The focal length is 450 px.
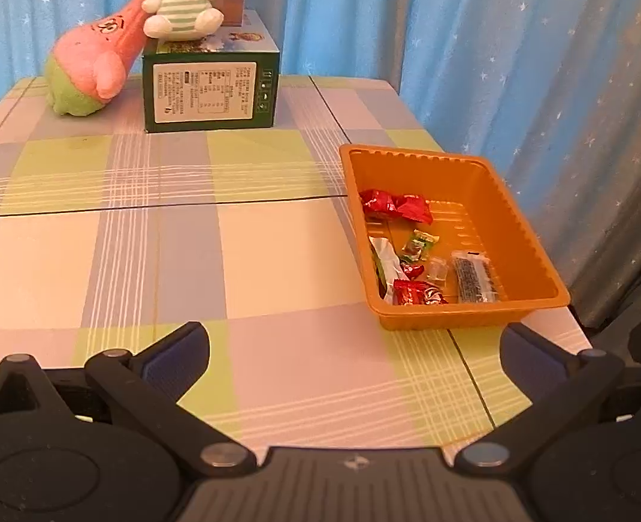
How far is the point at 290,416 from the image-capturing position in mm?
361

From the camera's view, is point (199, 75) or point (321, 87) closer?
point (199, 75)

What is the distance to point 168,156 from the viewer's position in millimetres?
591

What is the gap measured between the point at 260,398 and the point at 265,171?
1.080ft

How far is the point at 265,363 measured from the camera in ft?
1.298

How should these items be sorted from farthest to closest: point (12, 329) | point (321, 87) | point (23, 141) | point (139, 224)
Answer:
point (321, 87) → point (23, 141) → point (139, 224) → point (12, 329)

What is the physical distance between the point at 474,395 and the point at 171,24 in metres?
0.598

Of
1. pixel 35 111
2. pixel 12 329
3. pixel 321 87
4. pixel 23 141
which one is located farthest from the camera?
pixel 321 87

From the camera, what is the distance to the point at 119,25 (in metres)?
0.612

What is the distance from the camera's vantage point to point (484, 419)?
1.228ft

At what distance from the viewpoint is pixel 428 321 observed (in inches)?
16.48

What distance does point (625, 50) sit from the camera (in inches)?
32.35

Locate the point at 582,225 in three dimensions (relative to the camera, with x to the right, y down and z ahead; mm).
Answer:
(764, -89, 1147)

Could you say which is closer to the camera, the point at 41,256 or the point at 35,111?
the point at 41,256

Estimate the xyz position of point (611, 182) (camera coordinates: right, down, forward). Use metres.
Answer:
(0.793, -0.201, 1.024)

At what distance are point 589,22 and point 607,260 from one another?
0.854 metres

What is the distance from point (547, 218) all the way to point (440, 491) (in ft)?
4.418

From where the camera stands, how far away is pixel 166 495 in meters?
0.053

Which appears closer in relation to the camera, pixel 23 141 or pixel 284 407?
pixel 284 407

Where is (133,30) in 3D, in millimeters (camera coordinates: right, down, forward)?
(-316, -367, 618)

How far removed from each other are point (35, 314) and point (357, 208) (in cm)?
35.5

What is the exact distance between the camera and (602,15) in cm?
75.8

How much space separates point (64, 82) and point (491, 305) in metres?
0.671
